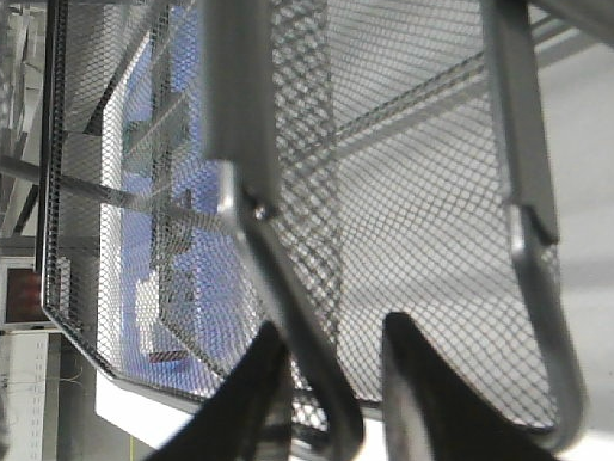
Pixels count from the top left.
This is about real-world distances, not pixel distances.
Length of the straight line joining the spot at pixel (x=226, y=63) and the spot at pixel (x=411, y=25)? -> 16.8 cm
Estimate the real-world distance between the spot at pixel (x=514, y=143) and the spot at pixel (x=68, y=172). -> 26.9 cm
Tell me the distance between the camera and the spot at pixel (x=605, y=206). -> 17.3 cm
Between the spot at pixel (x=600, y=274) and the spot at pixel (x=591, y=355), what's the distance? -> 2.5 cm
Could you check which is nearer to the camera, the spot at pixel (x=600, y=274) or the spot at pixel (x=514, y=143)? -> the spot at pixel (x=514, y=143)
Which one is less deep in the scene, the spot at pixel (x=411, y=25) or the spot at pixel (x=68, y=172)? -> the spot at pixel (x=411, y=25)
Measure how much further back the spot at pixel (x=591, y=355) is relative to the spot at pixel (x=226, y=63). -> 9.6 cm
